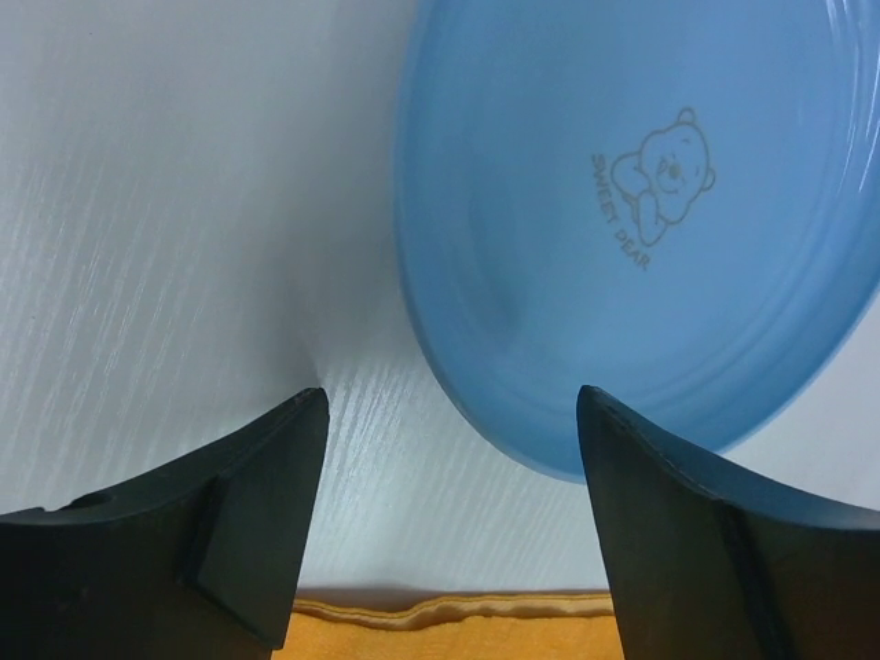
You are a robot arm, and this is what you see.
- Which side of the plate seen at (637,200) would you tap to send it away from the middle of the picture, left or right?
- left
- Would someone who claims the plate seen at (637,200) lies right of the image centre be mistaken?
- no
